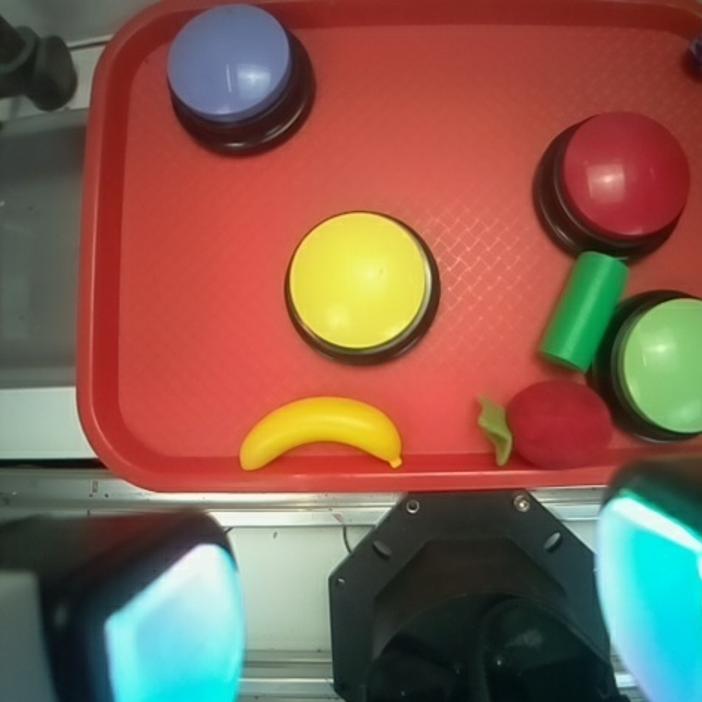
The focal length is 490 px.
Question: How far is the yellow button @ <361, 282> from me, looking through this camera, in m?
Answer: 0.25 m

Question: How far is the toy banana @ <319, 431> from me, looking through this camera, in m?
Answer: 0.26 m

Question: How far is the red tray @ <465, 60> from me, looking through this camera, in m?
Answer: 0.29 m

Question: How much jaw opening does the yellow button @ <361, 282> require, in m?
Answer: 0.07 m

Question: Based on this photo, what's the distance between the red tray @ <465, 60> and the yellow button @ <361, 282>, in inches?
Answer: 6 in

